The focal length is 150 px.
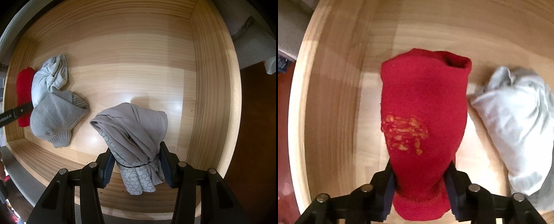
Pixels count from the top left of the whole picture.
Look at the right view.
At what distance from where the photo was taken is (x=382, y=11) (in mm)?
127

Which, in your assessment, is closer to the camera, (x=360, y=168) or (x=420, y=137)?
(x=420, y=137)

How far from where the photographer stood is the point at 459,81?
8.1cm

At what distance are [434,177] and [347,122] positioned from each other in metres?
0.08

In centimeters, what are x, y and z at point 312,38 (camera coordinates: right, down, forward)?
(-5.8, -4.2, 6.3)

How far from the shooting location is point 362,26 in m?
0.12

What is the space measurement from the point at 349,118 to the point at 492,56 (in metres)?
0.14

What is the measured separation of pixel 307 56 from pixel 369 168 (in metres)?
0.10

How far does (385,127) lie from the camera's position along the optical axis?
82 millimetres

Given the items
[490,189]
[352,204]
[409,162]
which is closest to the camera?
[352,204]

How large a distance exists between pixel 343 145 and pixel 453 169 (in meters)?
0.09

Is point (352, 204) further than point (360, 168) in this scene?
No

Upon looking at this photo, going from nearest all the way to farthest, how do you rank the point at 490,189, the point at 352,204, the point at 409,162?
the point at 352,204, the point at 409,162, the point at 490,189

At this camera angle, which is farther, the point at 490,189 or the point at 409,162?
the point at 490,189

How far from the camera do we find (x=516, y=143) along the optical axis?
0.09 metres

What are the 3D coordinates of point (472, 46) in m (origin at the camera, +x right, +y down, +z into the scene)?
(0.052, -0.061, 0.124)

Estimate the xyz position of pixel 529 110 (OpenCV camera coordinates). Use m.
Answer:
(0.082, -0.002, 0.088)

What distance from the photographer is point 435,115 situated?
0.259ft

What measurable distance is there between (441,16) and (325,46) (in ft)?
0.35

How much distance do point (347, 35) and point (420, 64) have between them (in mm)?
67

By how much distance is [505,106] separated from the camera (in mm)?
93

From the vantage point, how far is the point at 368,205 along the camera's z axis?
0.07m

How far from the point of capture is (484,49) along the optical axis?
124 millimetres
